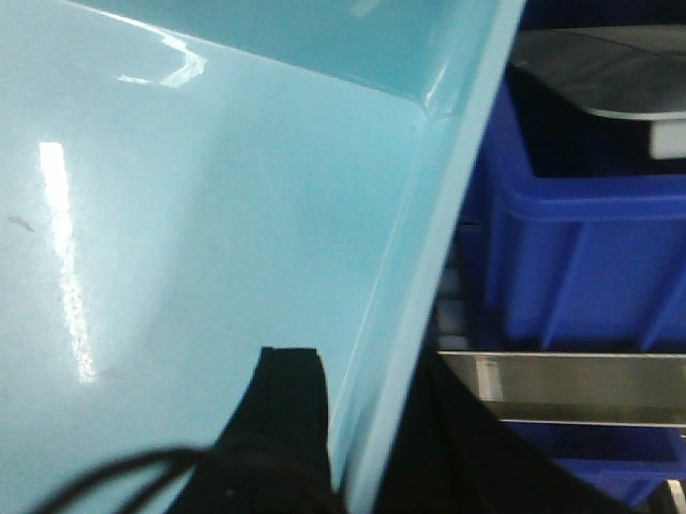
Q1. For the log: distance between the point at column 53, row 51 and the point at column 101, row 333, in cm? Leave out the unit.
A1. 10.5

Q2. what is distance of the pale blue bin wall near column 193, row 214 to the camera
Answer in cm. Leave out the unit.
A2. 19.4

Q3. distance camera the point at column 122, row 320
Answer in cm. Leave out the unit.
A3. 18.6

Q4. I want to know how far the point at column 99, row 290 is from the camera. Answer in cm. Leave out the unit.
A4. 18.8

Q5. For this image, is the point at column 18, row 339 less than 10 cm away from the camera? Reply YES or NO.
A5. NO.

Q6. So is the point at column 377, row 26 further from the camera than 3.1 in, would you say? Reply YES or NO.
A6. YES.

